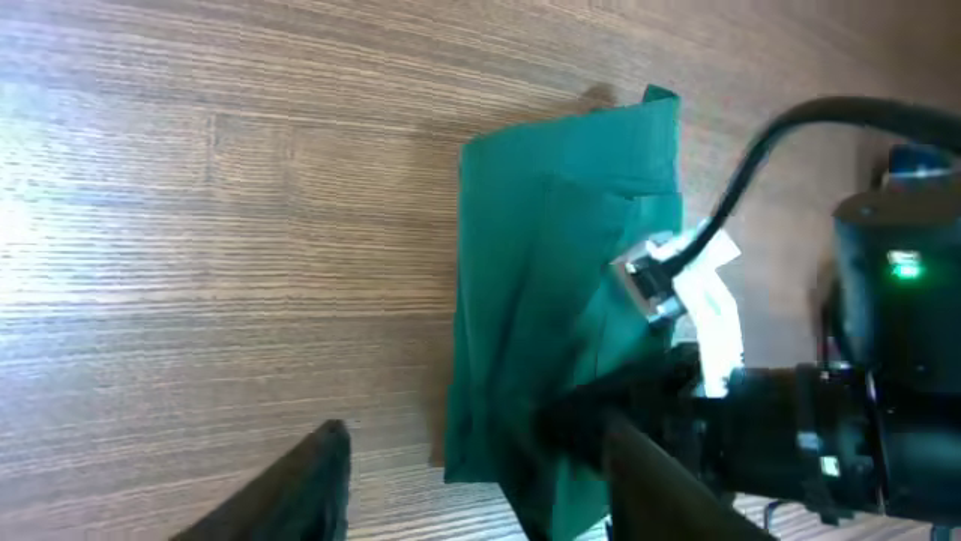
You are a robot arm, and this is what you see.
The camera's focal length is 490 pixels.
1. how far forward must the claw go to be level with the green garment @ <548, 301>
17.5 cm
2. Does the green garment @ <548, 301> lie on the left-hand or right-hand side of the gripper?
Right
